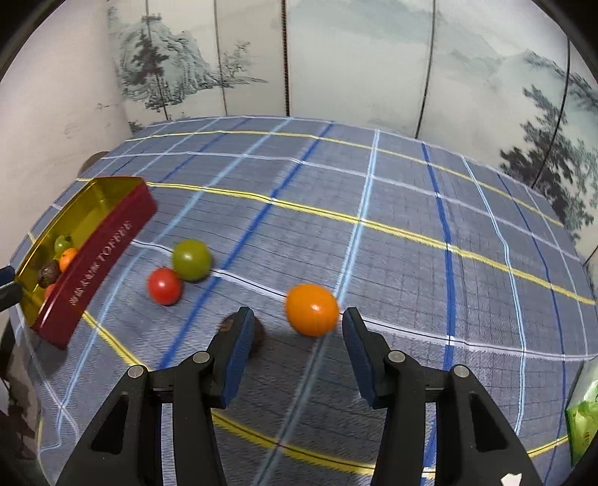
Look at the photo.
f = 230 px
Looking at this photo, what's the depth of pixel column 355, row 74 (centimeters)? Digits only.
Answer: 58.3
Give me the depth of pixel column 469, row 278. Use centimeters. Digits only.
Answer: 18.7
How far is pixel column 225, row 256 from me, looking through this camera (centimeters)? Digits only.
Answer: 21.1
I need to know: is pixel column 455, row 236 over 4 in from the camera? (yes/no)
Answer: yes
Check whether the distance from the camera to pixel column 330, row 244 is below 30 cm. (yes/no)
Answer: yes
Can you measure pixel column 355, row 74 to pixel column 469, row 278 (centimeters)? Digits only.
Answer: 74.4
